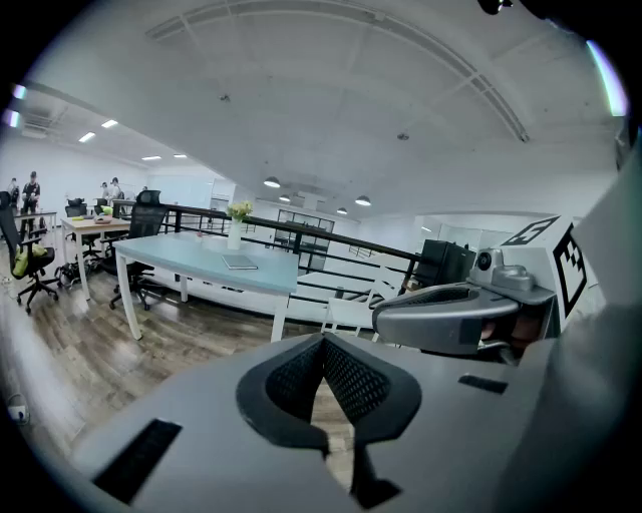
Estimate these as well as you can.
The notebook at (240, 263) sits 0.78 m from the camera.
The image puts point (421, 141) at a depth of 1.99 m.
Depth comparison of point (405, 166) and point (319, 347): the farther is point (405, 166).
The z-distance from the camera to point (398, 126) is 1.93 m.
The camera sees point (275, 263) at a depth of 0.99 m.
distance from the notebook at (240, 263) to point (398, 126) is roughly 3.10 m
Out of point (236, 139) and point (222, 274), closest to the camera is point (222, 274).
